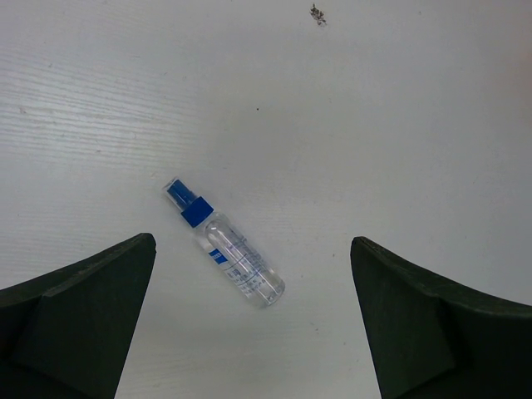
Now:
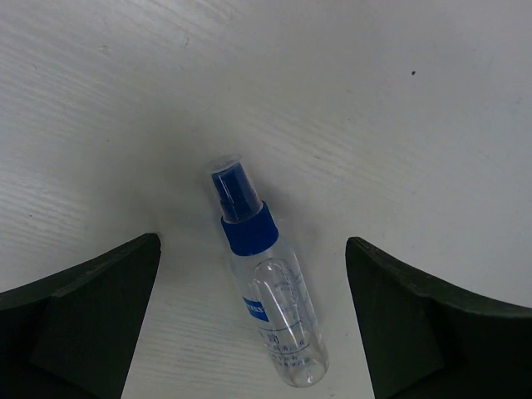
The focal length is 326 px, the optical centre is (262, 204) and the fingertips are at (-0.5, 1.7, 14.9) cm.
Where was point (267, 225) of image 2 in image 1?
[204, 204]
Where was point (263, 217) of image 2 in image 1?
[200, 200]
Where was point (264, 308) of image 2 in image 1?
[221, 252]
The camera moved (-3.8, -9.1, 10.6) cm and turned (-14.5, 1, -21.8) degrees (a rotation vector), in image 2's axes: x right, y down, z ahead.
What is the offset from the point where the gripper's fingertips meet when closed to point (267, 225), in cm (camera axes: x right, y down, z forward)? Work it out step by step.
Match in image 1: (204, 204)
Lens distortion: small
Corrected for the turn = (204, 204) rotated by (14.5, -1, 21.8) degrees = (216, 98)
Shift in y = 98 - 225 = -127 px
Pixels from centre = 98 - 204 = -106 px
Depth = (focal length * move down - pixels from centre * move ahead) / shift = (326 * (-9.1) - (-106) * 10.6) / (-127) = (-2966.6 - (-1123.6)) / (-127) = -1843 / (-127) = 14.5 cm
Right of the camera = (x - centre x) * depth / focal length = (267 - 262) * 14.5 / 326 = 0.2 cm
Down from the camera = (y - centre y) * depth / focal length = (225 - 204) * 14.5 / 326 = 0.9 cm
Offset = (right, down, depth) - fingertips = (0.2, 0.9, 14.5) - (-0.5, 1.7, 14.9) = (0.7, -0.8, -0.4) cm
Between the fingers? yes
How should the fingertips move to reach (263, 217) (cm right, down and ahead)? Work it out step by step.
Match in image 1: (200, 200)
Lens distortion: small
Corrected for the turn = (200, 200) rotated by (14.5, -1, 21.8) degrees = (214, 92)
Shift in y = 92 - 217 = -125 px
Pixels from centre = 92 - 204 = -112 px
Depth = (focal length * move down - pixels from centre * move ahead) / shift = (326 * (-9.1) - (-112) * 10.6) / (-125) = (-2966.6 - (-1187.2)) / (-125) = -1779.4 / (-125) = 14.2 cm
Right of the camera = (x - centre x) * depth / focal length = (263 - 262) * 14.2 / 326 = 0.0 cm
Down from the camera = (y - centre y) * depth / focal length = (217 - 204) * 14.2 / 326 = 0.6 cm
Offset = (right, down, depth) - fingertips = (0.0, 0.6, 14.2) - (-0.5, 1.7, 14.9) = (0.5, -1.1, -0.7) cm
Between the fingers? maybe
